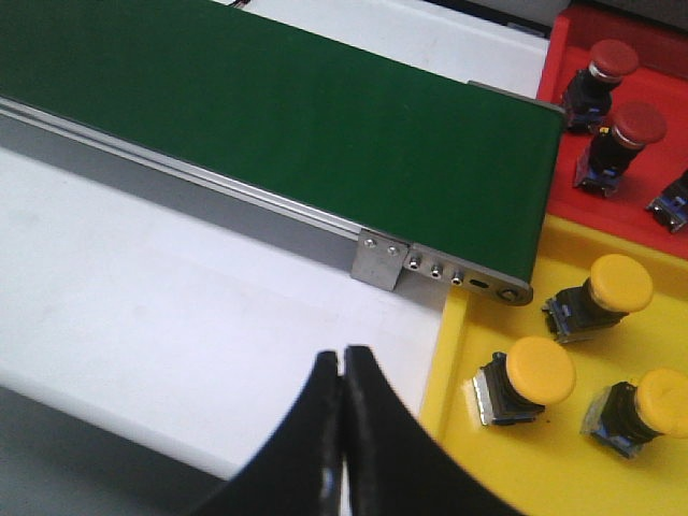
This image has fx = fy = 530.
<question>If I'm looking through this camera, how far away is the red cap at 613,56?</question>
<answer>0.420 meters</answer>
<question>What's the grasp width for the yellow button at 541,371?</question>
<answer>0.037 meters</answer>
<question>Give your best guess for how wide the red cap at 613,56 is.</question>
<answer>0.035 meters</answer>
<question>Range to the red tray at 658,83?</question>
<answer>0.519 meters</answer>
